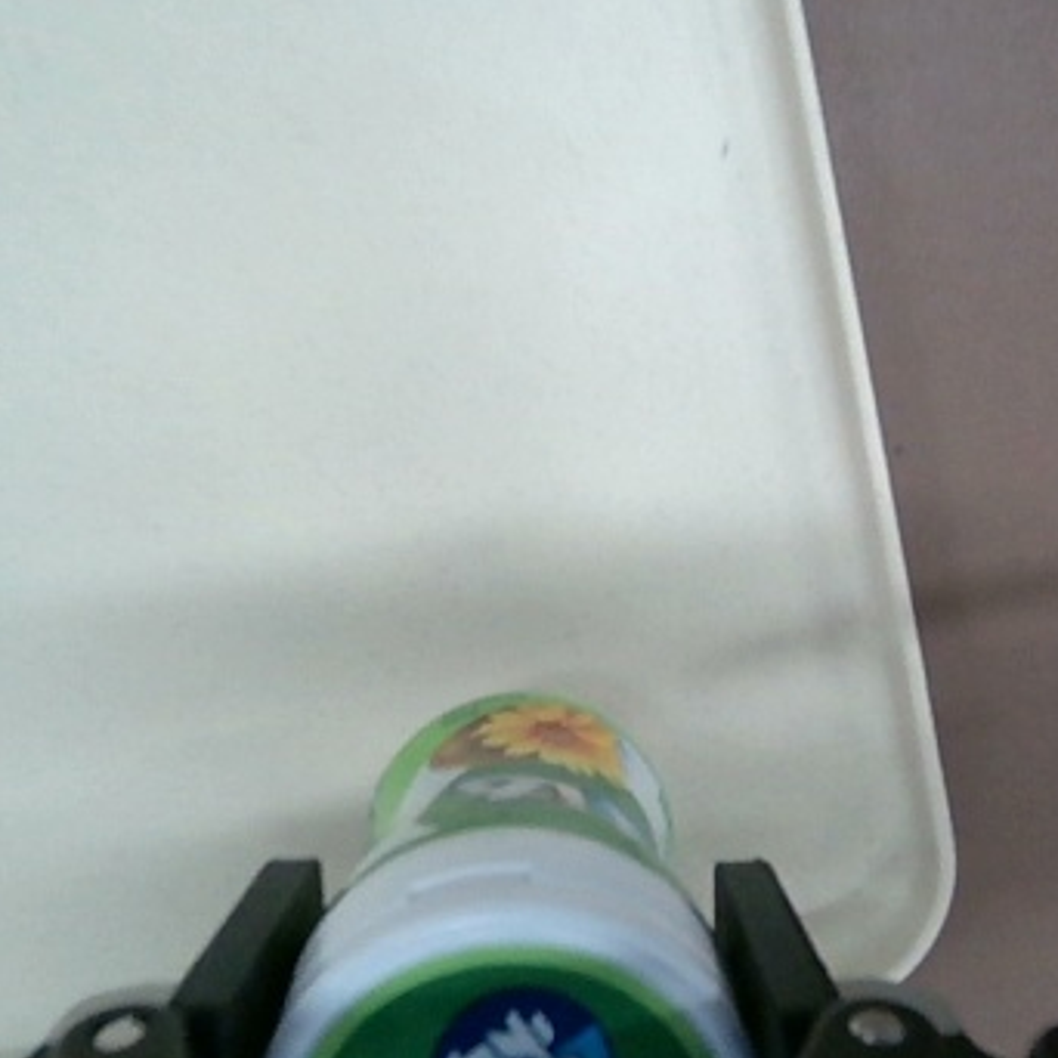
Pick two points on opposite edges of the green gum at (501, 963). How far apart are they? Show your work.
Physical span ≈ 4.3 cm
Opposite edges: (298, 963), (719, 963)
Span in the image = 719 - 298 = 421 px
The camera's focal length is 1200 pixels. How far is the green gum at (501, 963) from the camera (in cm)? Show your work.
Depth = focal length × physical span / span in the image = 1200 × 4.3 / 421 = 12.3 cm
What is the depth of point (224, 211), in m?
0.24
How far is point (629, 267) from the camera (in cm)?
24.2
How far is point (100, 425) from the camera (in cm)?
24.9
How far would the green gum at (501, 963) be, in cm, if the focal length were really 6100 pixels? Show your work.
Depth = focal length × physical span / span in the image = 6100 × 4.3 / 421 = 62.3 cm
